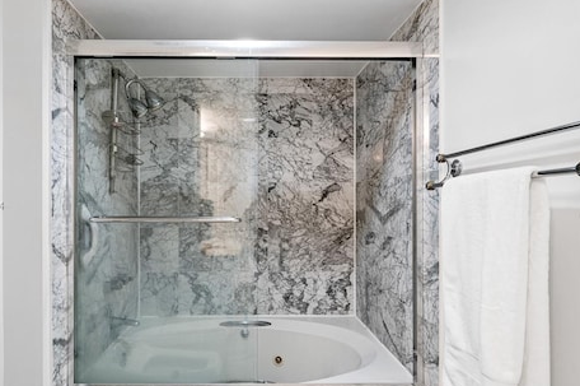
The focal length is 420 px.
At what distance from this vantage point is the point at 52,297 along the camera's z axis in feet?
4.88

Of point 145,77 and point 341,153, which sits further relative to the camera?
point 341,153

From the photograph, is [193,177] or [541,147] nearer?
[541,147]

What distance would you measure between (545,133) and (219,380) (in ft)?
4.68

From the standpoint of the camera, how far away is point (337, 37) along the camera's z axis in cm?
220

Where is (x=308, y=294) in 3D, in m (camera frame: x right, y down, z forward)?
(0.11, 0.68, 2.79)

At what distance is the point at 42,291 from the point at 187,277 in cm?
56

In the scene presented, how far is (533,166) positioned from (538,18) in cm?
36

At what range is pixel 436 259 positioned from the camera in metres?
1.64

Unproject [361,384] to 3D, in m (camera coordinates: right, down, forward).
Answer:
(0.28, 0.77, 1.70)

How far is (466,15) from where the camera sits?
57.8 inches

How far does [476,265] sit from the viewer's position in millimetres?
1161

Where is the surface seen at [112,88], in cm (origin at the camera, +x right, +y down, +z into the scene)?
(-76, -44, 172)

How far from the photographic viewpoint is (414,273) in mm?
1844

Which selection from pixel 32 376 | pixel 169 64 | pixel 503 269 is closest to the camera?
pixel 503 269

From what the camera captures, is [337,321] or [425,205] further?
[337,321]

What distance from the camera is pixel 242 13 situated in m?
1.85

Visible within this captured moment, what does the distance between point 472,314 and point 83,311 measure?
146 centimetres

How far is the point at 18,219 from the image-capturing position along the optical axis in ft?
4.69

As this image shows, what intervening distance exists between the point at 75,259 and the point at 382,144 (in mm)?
1615

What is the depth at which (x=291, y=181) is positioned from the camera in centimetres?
282

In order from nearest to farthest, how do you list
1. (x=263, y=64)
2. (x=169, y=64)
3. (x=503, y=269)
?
(x=503, y=269) → (x=169, y=64) → (x=263, y=64)

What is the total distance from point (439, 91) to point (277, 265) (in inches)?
62.2
